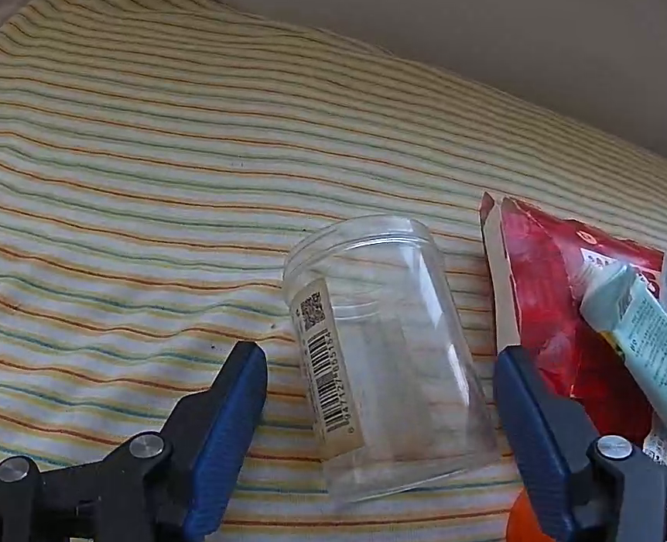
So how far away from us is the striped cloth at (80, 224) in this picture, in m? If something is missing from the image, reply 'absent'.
0.145 m

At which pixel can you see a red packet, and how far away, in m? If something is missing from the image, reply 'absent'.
(560, 316), 0.145 m

